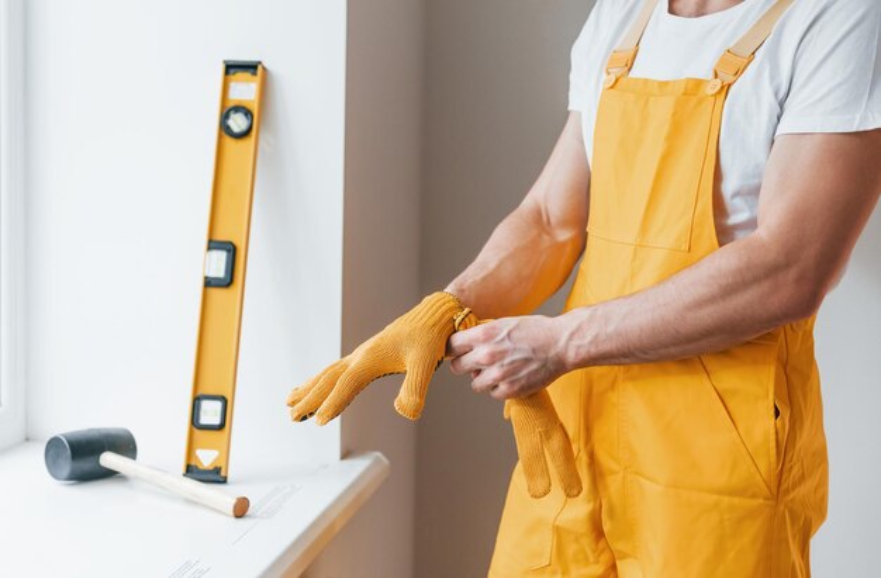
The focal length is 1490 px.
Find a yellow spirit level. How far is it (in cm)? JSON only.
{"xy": [223, 272], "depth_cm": 197.0}
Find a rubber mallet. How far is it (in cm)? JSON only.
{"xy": [121, 460], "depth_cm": 193.1}
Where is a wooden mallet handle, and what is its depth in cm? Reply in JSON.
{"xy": [178, 484], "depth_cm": 187.1}
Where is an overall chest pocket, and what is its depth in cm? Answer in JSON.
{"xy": [649, 168], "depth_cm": 174.5}
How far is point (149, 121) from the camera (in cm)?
205.4
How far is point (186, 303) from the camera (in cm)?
207.1
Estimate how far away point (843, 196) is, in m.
1.59
